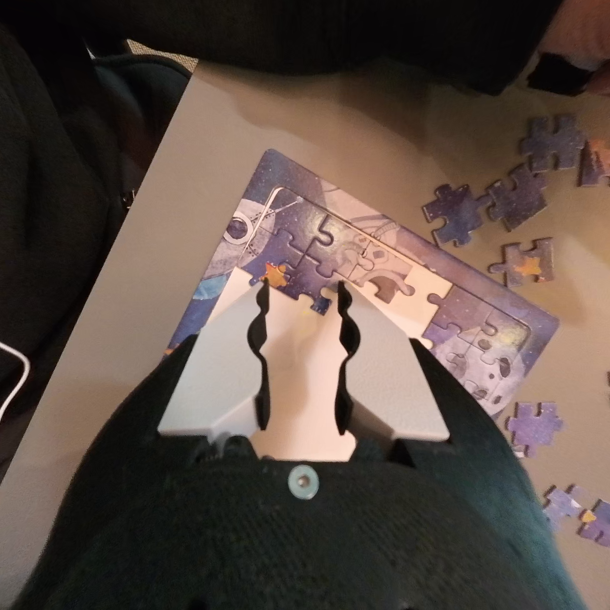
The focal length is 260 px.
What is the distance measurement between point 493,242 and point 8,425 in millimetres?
392

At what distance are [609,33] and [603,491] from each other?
27.3cm

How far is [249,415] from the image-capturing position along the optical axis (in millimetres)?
69

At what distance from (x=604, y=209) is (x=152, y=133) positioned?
1.130ft

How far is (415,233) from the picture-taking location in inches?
6.25

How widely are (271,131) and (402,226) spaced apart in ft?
0.31

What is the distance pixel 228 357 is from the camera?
0.08 metres

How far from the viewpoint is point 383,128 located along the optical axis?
150 millimetres

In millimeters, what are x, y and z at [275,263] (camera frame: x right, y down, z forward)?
(-18, -25, 157)

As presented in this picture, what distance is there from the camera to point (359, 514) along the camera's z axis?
0.05 metres

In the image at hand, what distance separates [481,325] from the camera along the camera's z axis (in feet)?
0.55

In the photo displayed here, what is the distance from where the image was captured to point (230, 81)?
5.67 inches

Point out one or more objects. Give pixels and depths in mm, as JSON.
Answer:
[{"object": "orange star", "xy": [275, 274], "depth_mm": 158}, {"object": "puzzle tray", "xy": [425, 290], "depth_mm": 163}]

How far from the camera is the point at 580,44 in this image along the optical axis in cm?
8.9

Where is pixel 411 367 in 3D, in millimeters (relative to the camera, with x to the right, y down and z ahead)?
(33, 19, 80)

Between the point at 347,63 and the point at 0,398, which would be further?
the point at 0,398

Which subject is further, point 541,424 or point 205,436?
point 541,424

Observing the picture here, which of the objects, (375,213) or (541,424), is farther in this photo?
(541,424)
